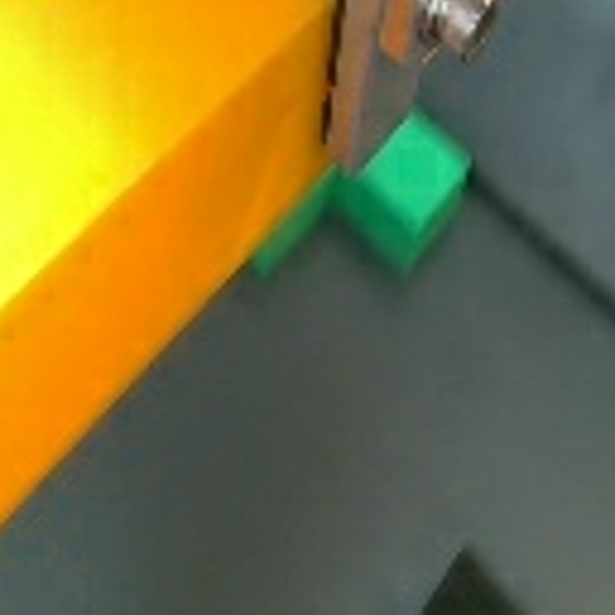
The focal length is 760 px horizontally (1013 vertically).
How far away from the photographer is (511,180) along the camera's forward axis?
1.384 ft

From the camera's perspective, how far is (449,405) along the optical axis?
0.372 m

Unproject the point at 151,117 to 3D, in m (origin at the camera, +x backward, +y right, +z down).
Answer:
(-0.111, -0.024, -0.022)

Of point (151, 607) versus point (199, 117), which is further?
point (151, 607)

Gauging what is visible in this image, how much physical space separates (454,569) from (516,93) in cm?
20.4

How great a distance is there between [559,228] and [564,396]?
2.75 inches

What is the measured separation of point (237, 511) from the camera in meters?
0.338

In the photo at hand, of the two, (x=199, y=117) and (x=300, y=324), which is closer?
(x=199, y=117)

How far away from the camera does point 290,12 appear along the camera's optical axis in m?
0.125

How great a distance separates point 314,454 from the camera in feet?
1.160

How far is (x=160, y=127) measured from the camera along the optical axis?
0.110 meters

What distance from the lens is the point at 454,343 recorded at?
1.265 ft

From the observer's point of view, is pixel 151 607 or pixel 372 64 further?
pixel 151 607

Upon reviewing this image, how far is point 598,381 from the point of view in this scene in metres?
0.386

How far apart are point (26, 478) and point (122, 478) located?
223 mm

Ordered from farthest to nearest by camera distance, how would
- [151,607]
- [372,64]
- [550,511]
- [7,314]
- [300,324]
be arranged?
[300,324], [550,511], [151,607], [372,64], [7,314]

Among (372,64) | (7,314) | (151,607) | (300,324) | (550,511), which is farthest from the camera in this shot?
(300,324)

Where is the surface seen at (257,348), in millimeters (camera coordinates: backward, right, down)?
(-371, -25, 14)

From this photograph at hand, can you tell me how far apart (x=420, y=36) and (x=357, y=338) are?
26.1 centimetres

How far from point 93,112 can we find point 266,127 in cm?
3.2

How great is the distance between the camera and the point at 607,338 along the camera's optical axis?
39.8 cm

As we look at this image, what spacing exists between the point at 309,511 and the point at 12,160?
0.840ft

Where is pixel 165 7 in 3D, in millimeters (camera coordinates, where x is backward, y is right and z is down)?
(-122, -24, -38)
